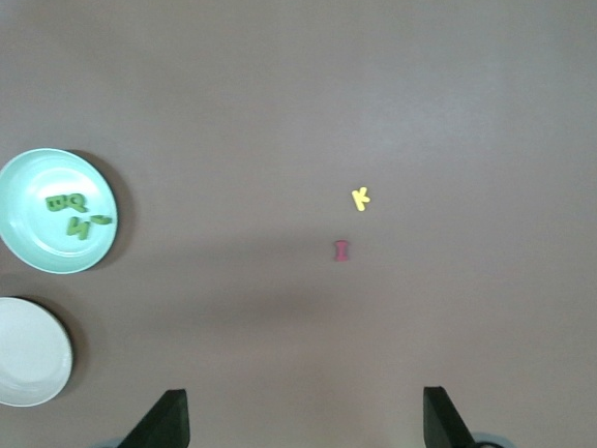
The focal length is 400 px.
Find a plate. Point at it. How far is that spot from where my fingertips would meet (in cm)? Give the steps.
Where the fingertips would meet: at (307, 392), depth ~ 16.4 cm
Plate: at (58, 209), depth ~ 60.1 cm
Ahead = object depth - fingertip depth = 60.1 - 16.4 = 43.7 cm
Right of the fingertips ~ -40.7 cm
Down from the fingertips ~ -11.6 cm
Straight-line distance = sqrt(ahead**2 + right**2 + down**2) = sqrt(43.7**2 + (-40.7)**2 + (-11.6)**2) = 60.8 cm
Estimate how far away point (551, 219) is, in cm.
59.2
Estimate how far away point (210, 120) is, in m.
0.580
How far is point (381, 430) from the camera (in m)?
0.672
